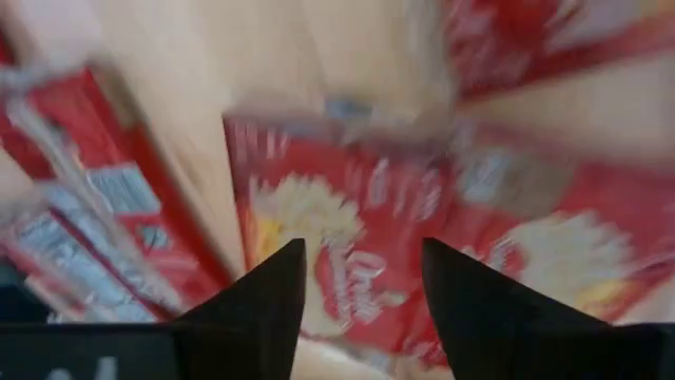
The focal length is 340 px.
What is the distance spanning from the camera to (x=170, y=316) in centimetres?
28.3

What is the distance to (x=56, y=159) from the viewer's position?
204 mm

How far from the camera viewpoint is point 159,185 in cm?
19.6

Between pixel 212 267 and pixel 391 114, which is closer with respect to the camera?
pixel 391 114

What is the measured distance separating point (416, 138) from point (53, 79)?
0.20m

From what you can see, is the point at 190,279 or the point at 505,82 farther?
the point at 190,279

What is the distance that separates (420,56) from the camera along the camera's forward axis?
139mm

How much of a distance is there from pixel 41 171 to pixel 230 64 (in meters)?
0.16

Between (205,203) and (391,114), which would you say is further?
(205,203)

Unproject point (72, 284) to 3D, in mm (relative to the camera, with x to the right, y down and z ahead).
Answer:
(-234, 82, 299)

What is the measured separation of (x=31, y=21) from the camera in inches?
6.59

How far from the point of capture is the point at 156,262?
23.8cm

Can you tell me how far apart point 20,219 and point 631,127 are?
1.282 feet

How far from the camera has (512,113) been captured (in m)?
0.14

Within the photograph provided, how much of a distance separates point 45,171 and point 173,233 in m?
0.09

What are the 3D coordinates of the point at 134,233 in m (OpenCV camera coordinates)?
(-0.134, 0.028, 0.226)

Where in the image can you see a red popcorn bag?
[348, 263]

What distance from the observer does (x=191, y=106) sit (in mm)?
178
